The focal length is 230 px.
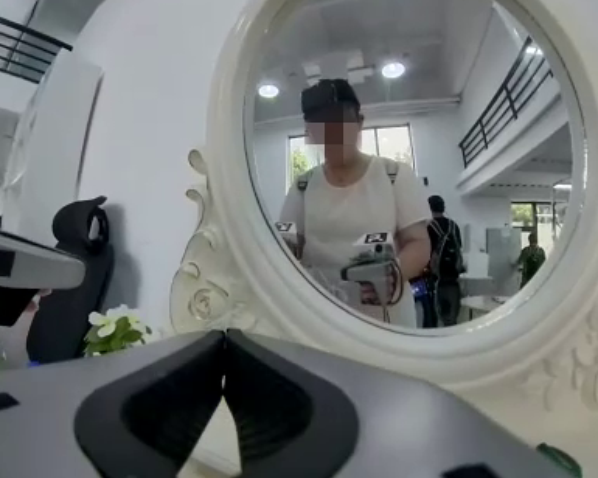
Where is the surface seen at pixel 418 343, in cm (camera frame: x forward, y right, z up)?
(22.6, 12.1, -10.2)

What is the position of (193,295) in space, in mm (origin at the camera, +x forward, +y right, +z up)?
(300, -143, -82)

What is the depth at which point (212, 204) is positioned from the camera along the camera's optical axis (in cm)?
30.9

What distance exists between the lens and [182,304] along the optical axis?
316 millimetres

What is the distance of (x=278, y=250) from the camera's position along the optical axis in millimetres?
280

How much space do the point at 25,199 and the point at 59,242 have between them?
0.993ft

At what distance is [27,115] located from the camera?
2.318 feet

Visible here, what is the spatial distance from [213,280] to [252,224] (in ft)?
0.317

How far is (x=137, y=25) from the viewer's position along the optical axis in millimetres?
661

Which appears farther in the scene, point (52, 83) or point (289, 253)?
point (52, 83)

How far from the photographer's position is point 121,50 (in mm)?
700

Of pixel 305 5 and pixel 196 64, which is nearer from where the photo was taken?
pixel 305 5

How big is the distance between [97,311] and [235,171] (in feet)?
1.544

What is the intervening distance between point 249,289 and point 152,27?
1074 millimetres

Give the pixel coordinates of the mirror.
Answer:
(417, 149)

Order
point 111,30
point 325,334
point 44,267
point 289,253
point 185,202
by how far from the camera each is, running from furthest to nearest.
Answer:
point 111,30 > point 185,202 > point 289,253 > point 325,334 > point 44,267

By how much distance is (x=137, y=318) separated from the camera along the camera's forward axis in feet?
1.071

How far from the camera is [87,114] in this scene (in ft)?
2.394
